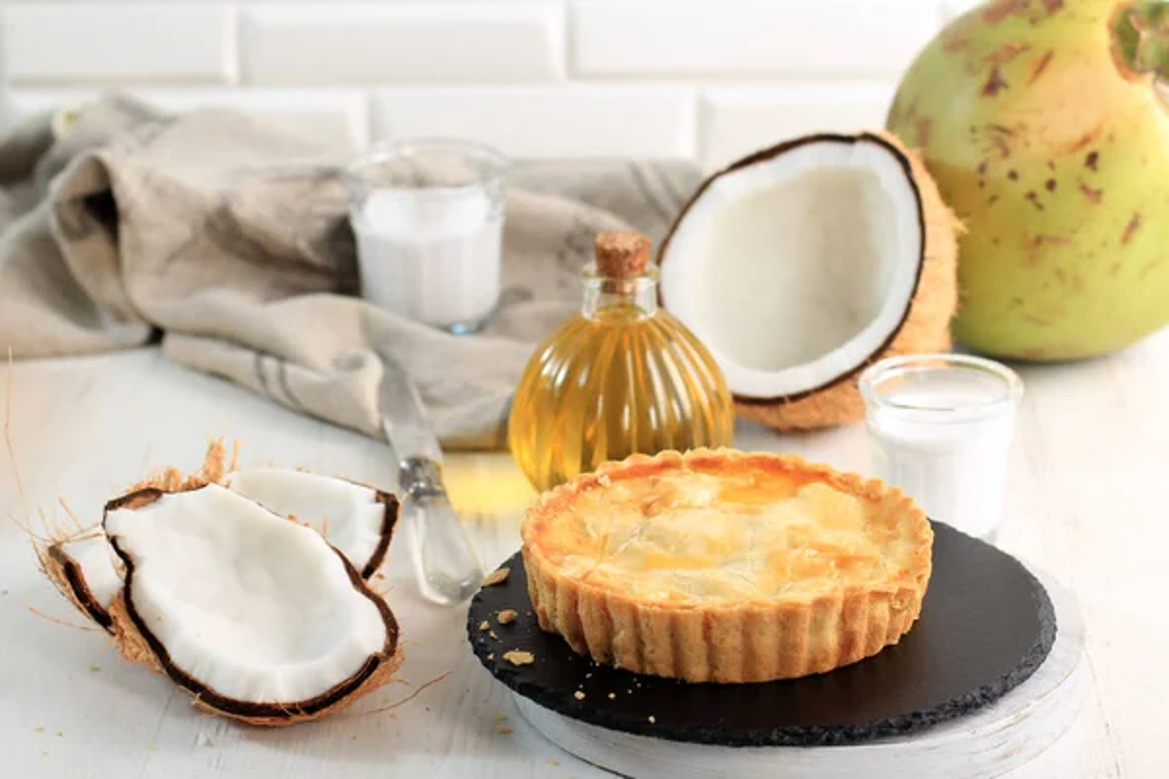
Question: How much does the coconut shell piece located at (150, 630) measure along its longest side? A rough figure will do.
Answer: Around 10 cm.

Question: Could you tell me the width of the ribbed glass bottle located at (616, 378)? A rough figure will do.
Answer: Around 8 cm.

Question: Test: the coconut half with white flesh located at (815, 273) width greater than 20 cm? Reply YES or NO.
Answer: NO.

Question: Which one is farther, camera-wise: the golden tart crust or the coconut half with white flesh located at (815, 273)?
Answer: The coconut half with white flesh.

